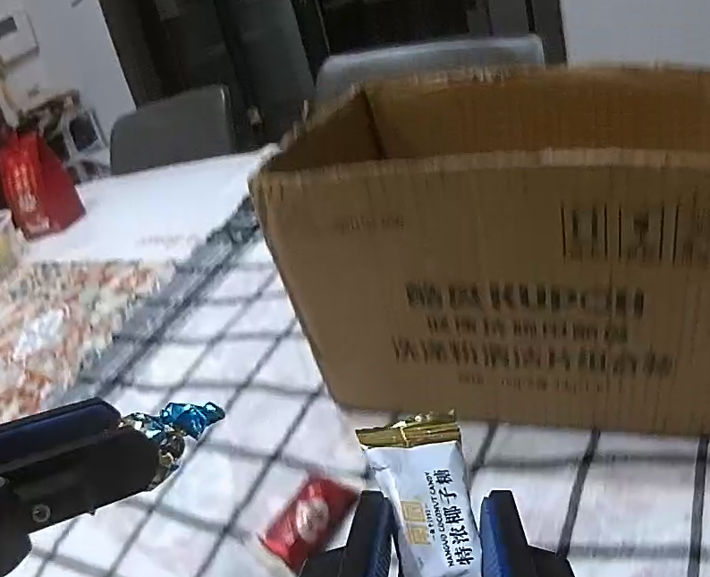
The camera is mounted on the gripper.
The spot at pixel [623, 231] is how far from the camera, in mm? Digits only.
186
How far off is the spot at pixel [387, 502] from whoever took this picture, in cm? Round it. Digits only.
12
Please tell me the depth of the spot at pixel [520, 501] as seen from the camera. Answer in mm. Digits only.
243
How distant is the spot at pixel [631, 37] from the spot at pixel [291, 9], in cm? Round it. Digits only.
104
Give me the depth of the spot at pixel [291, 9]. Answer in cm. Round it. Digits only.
163
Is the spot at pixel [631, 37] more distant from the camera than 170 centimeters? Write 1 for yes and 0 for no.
0
